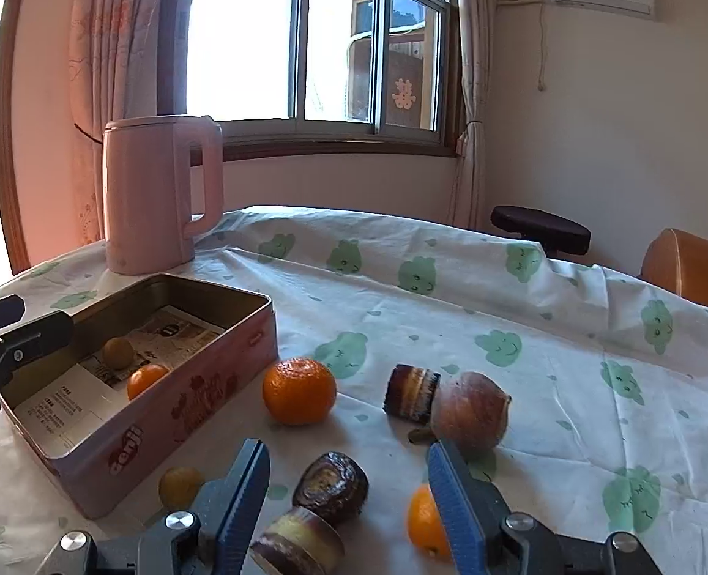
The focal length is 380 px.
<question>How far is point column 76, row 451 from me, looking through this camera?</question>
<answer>12.9 cm</answer>
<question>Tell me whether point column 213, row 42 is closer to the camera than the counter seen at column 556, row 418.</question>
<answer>no</answer>
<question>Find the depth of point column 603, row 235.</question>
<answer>200.6 cm</answer>
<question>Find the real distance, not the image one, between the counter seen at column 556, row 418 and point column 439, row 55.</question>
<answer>238.3 cm</answer>
